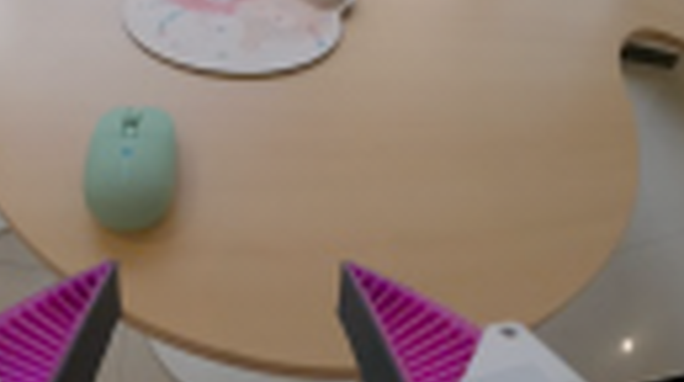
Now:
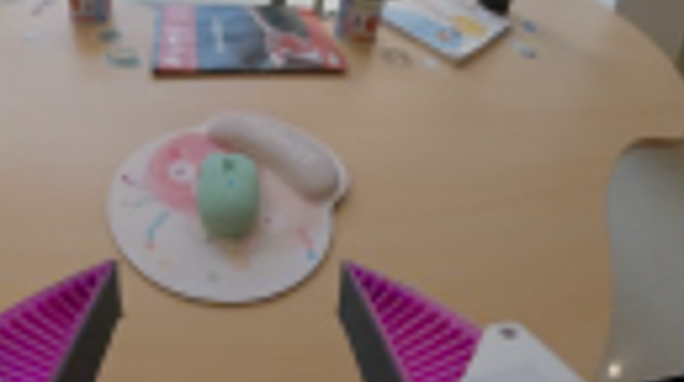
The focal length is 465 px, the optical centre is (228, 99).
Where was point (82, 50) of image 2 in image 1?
out of view
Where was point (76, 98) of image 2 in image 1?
out of view
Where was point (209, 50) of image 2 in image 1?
out of view
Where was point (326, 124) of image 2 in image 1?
out of view
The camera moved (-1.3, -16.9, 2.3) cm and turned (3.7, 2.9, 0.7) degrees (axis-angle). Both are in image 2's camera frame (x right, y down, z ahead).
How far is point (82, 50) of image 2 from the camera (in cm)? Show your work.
In image 1: out of view, so can't triangulate
Estimated depth ~ 67.6 cm
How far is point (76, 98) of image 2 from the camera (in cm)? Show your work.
In image 1: out of view, so can't triangulate
Estimated depth ~ 58.4 cm
